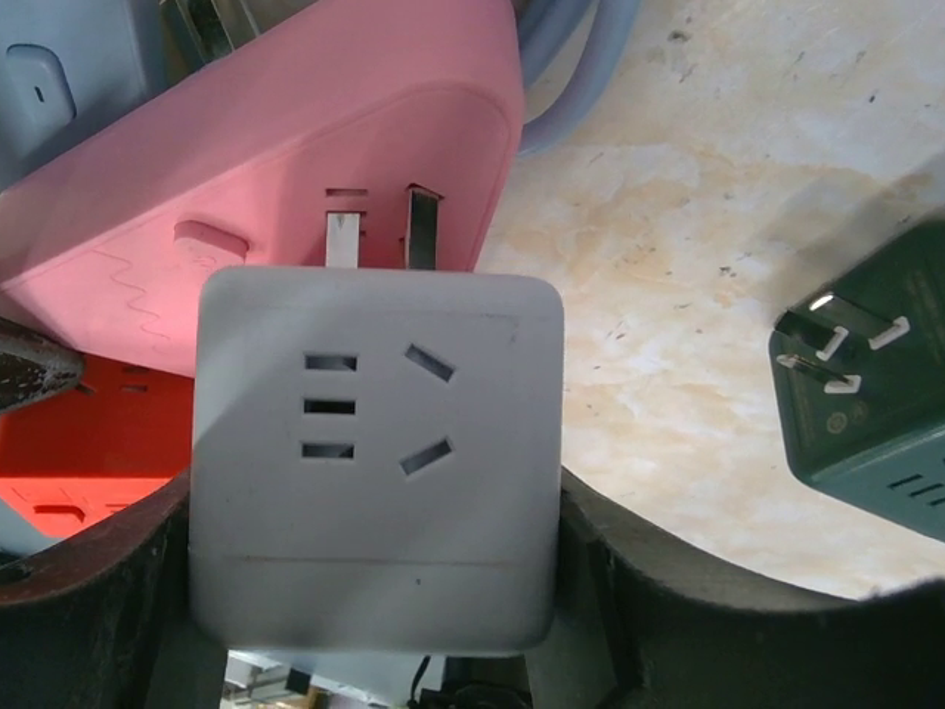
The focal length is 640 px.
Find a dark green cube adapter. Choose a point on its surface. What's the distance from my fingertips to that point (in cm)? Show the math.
Where the fingertips would meet: at (380, 447), depth ≈ 14.9 cm
Dark green cube adapter: at (899, 346), depth ≈ 15.0 cm
Ahead = object depth − fingertip depth = 15.0 − 14.9 = 0.1 cm
Right of the fingertips ≈ 12.3 cm
Down from the fingertips ≈ -2.3 cm
Total distance = √(ahead² + right² + down²) = √(0.1² + 12.3² + (-2.3)²) = 12.5 cm
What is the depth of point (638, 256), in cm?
18.7
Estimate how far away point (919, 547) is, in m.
0.285
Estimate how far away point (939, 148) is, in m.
0.144
